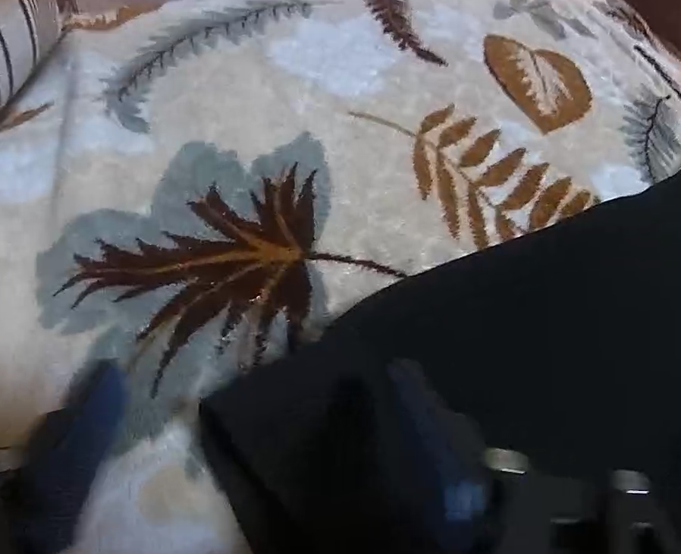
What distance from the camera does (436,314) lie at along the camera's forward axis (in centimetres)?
16.0

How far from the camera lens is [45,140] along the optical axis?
18.8 cm

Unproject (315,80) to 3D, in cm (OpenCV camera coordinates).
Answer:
(-1.2, -11.7, 26.3)

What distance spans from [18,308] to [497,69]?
1.162 ft

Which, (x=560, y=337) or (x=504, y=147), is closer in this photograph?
(x=560, y=337)

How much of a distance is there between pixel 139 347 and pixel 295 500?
7.2 centimetres

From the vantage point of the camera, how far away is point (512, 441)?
0.448 feet

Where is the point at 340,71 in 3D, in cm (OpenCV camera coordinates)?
(0.3, -12.8, 27.6)

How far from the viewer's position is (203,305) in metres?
0.160

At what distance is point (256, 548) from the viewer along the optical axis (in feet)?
0.371

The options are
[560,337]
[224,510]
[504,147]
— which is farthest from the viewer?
[504,147]

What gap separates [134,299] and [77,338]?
2.5cm

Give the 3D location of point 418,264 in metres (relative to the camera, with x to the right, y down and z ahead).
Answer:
(0.033, -0.005, 0.194)

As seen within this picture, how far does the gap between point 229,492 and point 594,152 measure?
308 millimetres

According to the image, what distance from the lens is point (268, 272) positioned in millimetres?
177

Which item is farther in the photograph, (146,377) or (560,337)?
(560,337)

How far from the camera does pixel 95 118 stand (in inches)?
8.00

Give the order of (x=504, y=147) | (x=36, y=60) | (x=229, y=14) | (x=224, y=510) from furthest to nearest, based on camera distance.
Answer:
(x=229, y=14), (x=504, y=147), (x=36, y=60), (x=224, y=510)

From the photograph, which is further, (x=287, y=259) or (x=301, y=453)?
(x=287, y=259)

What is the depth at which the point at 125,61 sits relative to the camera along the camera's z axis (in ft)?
0.811

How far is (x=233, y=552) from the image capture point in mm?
113

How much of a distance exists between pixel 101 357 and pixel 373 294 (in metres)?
0.101

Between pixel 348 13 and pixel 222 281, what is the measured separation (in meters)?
0.287
